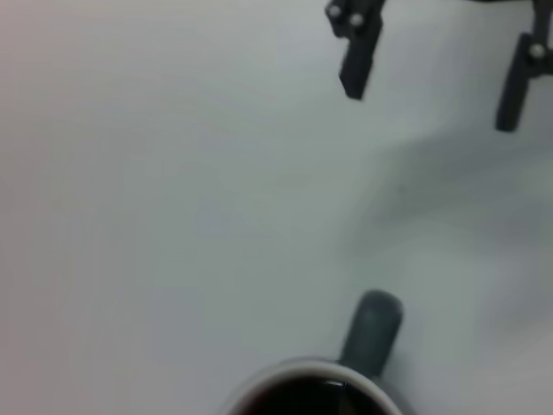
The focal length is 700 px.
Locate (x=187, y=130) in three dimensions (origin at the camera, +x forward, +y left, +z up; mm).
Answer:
(385, 49, 43)

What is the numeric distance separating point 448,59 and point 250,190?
127 millimetres

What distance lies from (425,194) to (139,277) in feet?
0.504

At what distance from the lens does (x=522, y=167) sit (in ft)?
1.157

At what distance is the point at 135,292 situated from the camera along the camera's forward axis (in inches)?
14.31

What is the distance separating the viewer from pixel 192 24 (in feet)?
1.327

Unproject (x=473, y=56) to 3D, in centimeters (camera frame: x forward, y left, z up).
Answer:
(37.5, -10.4, 8.0)

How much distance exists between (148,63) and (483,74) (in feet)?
0.606

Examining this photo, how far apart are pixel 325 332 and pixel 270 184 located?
8.2 cm

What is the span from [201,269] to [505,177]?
160mm

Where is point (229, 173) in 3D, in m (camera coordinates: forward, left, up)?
(0.374, 0.025, 0.019)

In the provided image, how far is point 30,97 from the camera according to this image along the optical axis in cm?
40.6

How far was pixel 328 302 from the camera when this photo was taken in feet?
1.141

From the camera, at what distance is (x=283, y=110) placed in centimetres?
38.1

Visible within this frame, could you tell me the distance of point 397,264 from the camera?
348 mm

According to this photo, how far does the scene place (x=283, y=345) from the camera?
1.131 feet

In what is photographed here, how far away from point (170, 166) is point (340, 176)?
93 mm

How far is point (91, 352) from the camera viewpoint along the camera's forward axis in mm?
357
